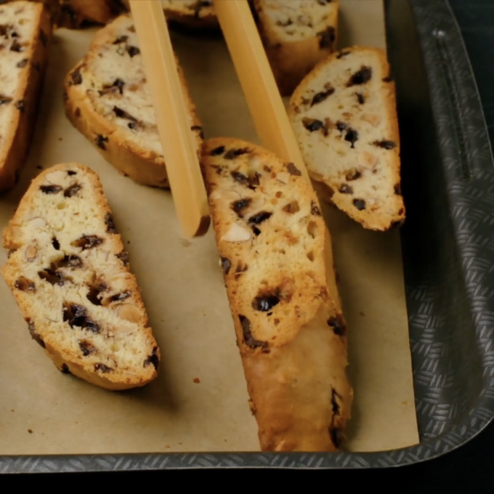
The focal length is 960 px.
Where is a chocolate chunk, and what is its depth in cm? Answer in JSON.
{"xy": [78, 317], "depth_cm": 32.4}
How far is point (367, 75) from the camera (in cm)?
39.0
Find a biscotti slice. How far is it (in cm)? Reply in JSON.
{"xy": [280, 296], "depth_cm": 31.6}
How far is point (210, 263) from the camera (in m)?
0.356
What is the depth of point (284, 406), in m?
0.303
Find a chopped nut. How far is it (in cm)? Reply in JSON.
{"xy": [236, 234], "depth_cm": 33.1}
